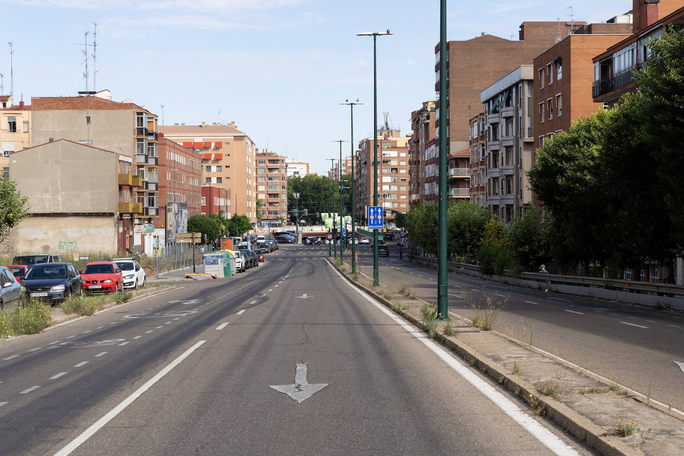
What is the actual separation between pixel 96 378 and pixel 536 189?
29.9m

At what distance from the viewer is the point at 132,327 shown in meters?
17.2

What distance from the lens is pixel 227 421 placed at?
721 cm

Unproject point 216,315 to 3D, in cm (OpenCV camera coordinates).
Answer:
(-354, 247, 1984)

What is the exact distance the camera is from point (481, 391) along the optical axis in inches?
336

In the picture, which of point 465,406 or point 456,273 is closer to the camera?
point 465,406

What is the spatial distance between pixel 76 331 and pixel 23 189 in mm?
51123

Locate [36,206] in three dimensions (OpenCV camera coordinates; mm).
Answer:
(-27182, -1880, 62625)

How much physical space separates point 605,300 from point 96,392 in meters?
25.1

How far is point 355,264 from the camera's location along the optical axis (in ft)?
146

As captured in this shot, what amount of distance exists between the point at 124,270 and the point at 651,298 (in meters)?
23.8

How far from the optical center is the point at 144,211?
242 feet

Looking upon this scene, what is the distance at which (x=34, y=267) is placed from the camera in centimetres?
2561

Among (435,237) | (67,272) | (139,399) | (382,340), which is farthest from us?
(435,237)

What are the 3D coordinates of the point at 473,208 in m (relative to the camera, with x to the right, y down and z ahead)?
(11.53, -1.68, 61.94)

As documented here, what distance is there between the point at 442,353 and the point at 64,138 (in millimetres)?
73253

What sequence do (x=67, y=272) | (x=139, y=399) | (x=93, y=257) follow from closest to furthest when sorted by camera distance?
(x=139, y=399)
(x=67, y=272)
(x=93, y=257)

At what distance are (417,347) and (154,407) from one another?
18.7ft

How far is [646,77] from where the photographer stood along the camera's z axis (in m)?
22.2

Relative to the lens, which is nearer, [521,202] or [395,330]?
[395,330]

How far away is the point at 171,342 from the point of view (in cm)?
1387

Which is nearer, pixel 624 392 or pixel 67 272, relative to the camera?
pixel 624 392

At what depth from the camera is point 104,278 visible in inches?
1195
